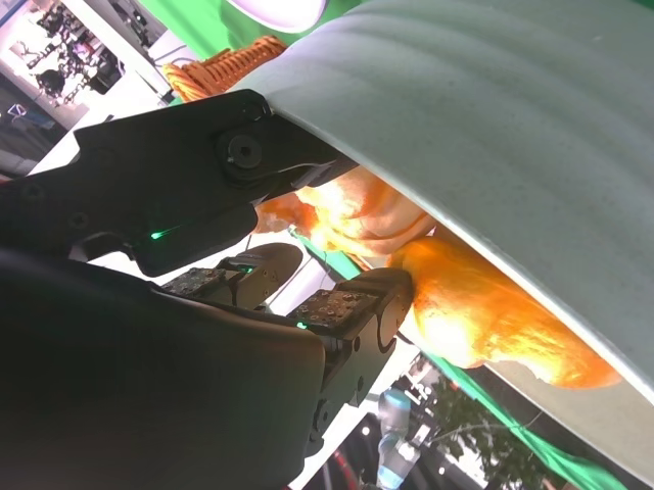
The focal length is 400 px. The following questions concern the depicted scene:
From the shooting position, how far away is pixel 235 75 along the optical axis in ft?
0.909

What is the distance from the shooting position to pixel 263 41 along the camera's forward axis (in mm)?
294

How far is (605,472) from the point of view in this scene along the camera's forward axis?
0.918 meters

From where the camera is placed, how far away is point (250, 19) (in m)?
0.320

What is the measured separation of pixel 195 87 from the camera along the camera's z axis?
0.850ft

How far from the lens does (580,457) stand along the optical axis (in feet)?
3.037

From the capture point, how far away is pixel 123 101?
164.5 cm

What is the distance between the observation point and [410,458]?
3.729 feet
